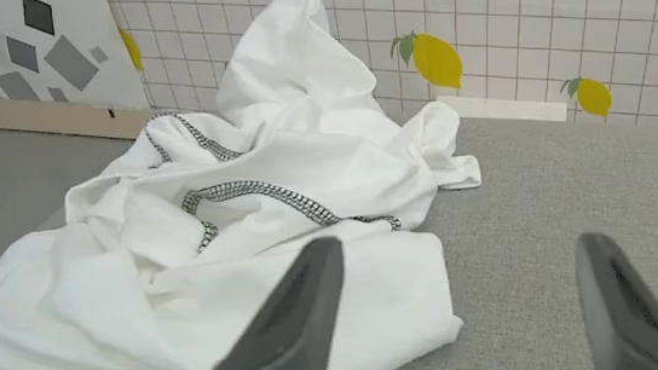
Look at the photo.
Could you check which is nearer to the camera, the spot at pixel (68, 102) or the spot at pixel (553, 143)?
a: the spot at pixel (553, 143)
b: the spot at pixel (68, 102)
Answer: a
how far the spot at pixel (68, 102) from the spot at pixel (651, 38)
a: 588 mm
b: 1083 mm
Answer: b
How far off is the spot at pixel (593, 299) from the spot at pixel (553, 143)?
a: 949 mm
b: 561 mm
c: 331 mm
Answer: c
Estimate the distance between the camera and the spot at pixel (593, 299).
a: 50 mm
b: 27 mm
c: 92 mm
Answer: c
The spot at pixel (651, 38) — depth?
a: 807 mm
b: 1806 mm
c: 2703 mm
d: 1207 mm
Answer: a
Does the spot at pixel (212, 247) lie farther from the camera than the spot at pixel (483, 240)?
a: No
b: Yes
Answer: a
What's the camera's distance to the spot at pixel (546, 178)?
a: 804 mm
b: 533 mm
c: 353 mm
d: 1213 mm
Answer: c
